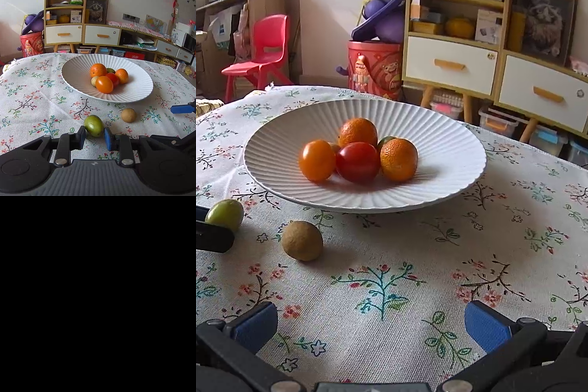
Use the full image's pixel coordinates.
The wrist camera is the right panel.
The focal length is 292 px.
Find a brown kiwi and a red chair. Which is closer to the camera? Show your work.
Brown kiwi: at (301, 241), depth ≈ 17.8 cm
Red chair: at (260, 55), depth ≈ 124.9 cm
Comparison: 17.8 < 124.9
Closer: brown kiwi
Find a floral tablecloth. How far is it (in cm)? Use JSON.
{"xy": [530, 262], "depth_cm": 19.6}
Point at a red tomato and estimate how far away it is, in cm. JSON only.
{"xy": [358, 162], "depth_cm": 22.9}
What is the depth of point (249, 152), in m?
0.220
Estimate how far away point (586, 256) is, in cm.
20.3
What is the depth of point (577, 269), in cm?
19.2
